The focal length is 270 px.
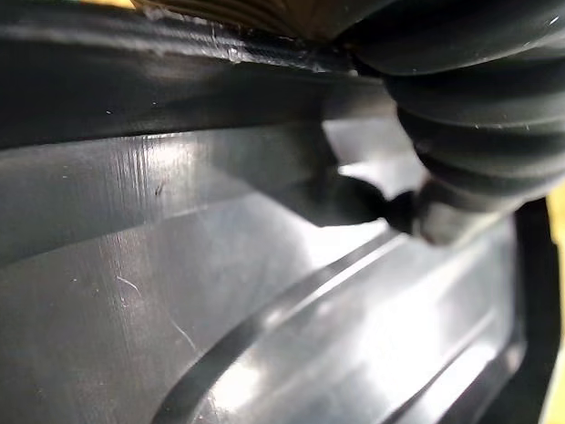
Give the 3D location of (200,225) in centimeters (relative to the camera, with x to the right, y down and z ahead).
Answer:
(-2.3, 0.4, 7.9)

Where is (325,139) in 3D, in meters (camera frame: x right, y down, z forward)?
(0.016, -0.027, 0.102)

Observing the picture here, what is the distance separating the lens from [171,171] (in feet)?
0.24

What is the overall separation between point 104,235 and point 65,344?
2.7 centimetres

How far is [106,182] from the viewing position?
0.223 ft

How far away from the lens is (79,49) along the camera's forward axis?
4.7cm

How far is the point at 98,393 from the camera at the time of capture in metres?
0.07

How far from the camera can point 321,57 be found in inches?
2.46

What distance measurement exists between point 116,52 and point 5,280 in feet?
0.15

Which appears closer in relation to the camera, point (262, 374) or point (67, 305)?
point (67, 305)

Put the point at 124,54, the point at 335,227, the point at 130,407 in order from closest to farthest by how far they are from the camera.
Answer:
the point at 124,54 → the point at 130,407 → the point at 335,227

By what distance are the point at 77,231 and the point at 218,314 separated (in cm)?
4.3

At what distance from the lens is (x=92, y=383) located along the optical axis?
0.230 feet

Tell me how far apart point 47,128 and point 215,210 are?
4.0 centimetres

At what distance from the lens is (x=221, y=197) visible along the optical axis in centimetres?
8.2

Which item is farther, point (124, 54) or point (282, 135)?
point (282, 135)

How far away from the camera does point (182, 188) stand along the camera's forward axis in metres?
0.08

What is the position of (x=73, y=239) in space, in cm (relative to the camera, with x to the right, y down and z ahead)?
(-4.7, 0.6, 6.4)

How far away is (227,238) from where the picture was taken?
0.275ft

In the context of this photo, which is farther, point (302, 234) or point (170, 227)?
point (302, 234)

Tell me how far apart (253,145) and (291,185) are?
1.9 cm

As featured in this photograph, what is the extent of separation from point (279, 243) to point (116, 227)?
0.05 metres

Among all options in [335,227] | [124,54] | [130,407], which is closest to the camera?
[124,54]
